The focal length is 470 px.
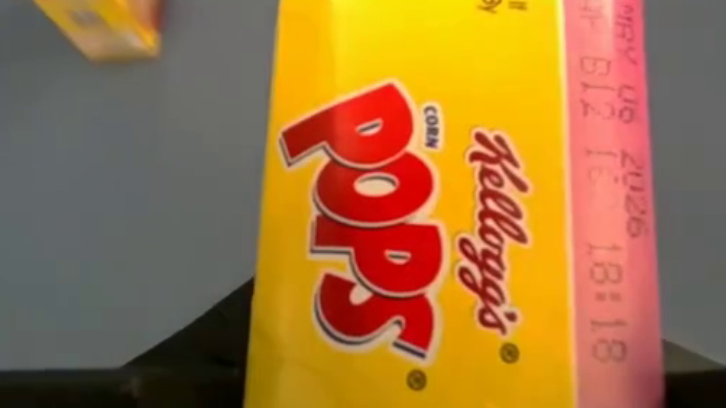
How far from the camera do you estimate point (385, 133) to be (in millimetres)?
60

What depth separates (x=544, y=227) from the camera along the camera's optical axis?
0.189 ft

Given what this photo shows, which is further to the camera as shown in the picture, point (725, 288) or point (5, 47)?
point (5, 47)

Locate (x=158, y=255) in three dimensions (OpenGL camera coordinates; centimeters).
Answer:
(-10.1, -2.5, -23.1)

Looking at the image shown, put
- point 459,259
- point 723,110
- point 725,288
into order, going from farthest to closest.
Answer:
point 723,110
point 725,288
point 459,259

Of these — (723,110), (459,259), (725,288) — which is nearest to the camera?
(459,259)

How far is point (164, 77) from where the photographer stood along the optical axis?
260 mm

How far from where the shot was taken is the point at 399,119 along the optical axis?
6.0 cm

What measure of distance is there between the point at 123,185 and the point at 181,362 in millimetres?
211

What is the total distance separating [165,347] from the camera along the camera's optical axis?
63mm

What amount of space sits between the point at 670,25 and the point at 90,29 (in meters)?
0.32

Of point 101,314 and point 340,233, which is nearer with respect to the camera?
point 340,233

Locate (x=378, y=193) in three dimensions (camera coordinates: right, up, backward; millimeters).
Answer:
(2, 1, -59)

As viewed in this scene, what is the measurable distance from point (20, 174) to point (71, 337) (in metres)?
0.10

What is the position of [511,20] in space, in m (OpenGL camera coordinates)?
(0.020, 0.024, -0.062)

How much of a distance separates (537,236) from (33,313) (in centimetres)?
25.0

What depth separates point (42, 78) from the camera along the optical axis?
26.1 cm

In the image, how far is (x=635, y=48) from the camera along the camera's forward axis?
0.06 meters

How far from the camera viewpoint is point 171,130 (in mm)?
251

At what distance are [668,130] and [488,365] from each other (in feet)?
0.80

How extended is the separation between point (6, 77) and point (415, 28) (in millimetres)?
296

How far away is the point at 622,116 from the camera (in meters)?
0.06
